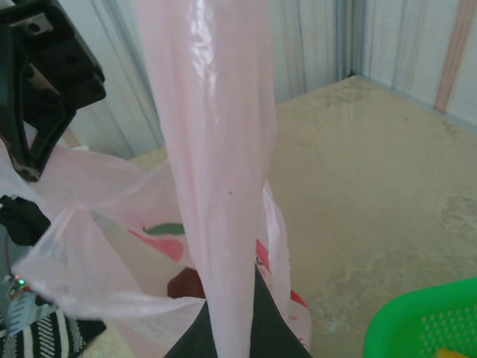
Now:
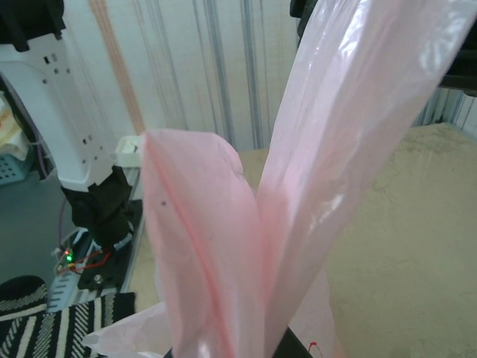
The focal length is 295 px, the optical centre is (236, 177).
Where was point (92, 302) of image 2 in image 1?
[53, 314]
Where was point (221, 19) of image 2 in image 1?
[125, 16]
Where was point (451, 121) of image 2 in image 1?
[360, 73]
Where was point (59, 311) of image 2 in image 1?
[21, 331]
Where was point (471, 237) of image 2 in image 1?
[383, 165]
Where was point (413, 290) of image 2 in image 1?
[342, 220]
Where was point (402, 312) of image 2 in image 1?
[336, 240]
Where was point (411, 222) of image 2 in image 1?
[335, 165]
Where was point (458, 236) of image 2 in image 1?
[374, 167]
